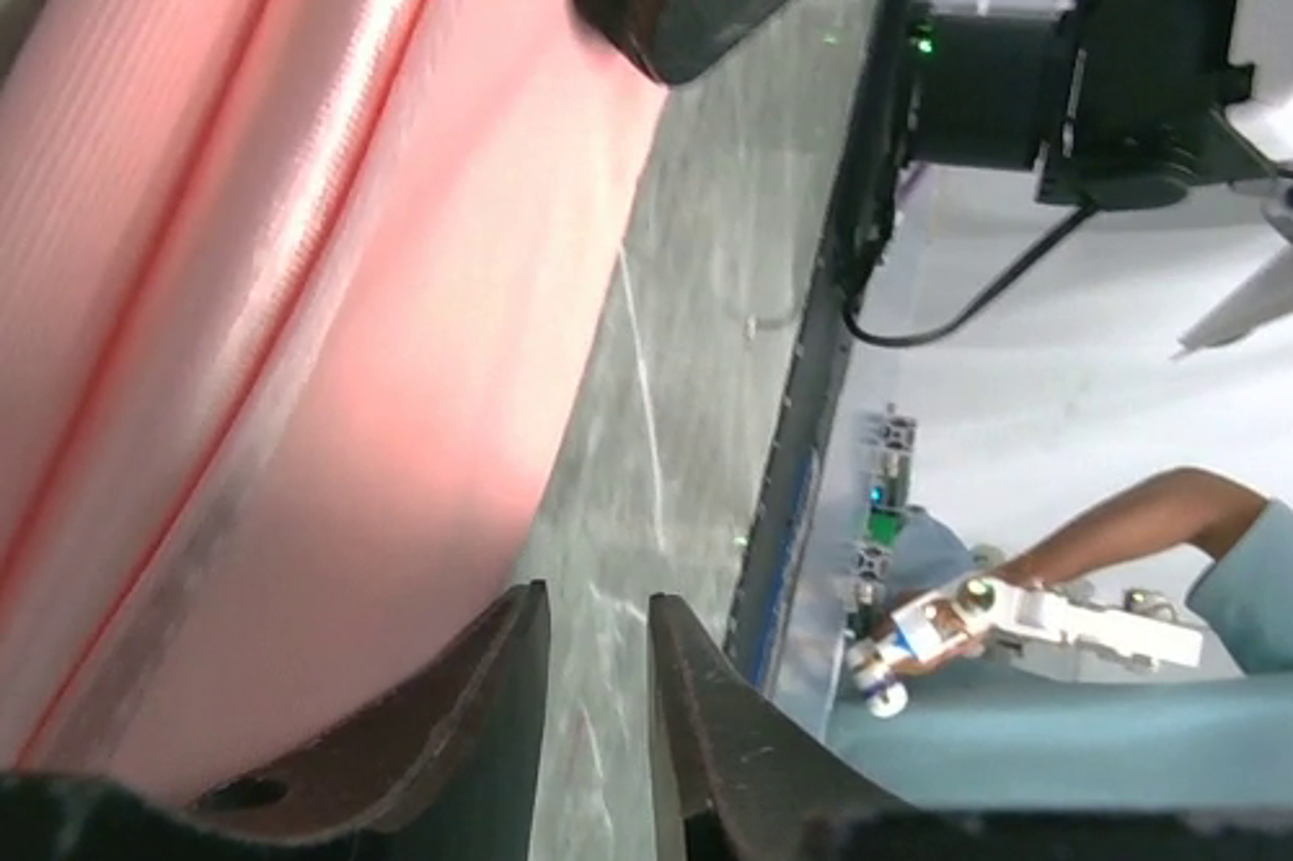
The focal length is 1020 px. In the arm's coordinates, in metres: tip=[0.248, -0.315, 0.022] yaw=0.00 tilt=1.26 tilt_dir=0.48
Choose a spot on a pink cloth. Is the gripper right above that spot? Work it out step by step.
Pink cloth: at (190, 451)
Going straight down, the gripper lands at: (525, 601)
Offset right in the picture ≈ -0.067 m
Offset up in the picture ≈ 0.051 m
Picture right, in the arm's axes = (cos(yaw), sin(yaw)) = (cos(0.00), sin(0.00)) = (1.000, 0.000)
Picture up, in the arm's axes = (-sin(yaw), cos(yaw)) = (0.000, 1.000)
Move = offset right × picture right + offset up × picture up = -0.067 × (1.000, 0.000) + 0.051 × (0.000, 1.000) = (-0.067, 0.051) m
Goal = tip + move = (0.248, -0.315) + (-0.067, 0.051) = (0.181, -0.264) m
Distance to move = √((-0.067)² + 0.051²) = 0.084 m
Lined up (within 0.02 m)? 0.084 ≥ 0.02, so no
